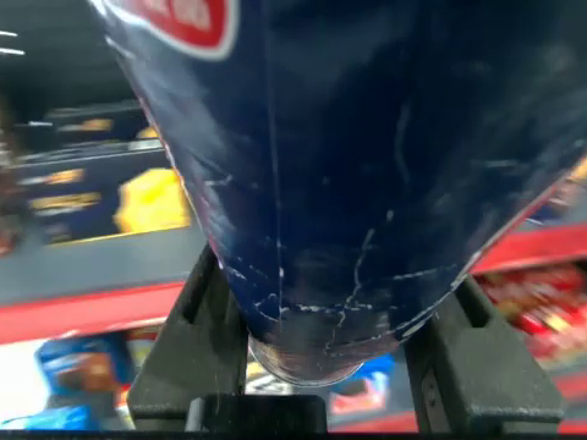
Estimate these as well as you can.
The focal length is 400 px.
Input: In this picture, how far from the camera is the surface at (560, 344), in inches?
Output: In camera coordinates, the surface at (560, 344) has a depth of 30.5 in.
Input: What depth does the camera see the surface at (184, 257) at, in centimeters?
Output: From where the picture was taken, the surface at (184, 257) is about 43.7 cm away.
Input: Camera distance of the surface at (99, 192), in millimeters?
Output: The camera is separated from the surface at (99, 192) by 422 mm.
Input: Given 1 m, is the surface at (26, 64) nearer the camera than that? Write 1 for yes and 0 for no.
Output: 1
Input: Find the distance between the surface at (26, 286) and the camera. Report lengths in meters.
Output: The depth of the surface at (26, 286) is 0.396 m.
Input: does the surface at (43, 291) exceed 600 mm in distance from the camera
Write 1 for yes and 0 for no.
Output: 0
